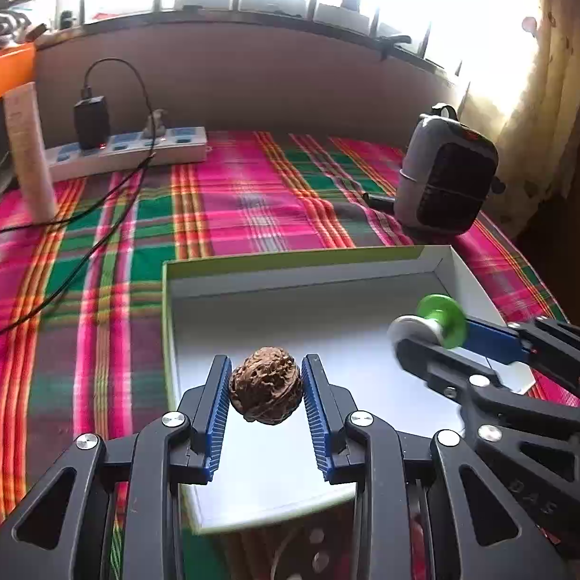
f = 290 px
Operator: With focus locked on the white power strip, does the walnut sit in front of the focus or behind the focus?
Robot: In front of the focus
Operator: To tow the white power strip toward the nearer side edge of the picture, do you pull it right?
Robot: No
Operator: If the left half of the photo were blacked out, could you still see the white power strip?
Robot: No
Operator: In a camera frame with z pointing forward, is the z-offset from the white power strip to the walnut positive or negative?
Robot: Negative
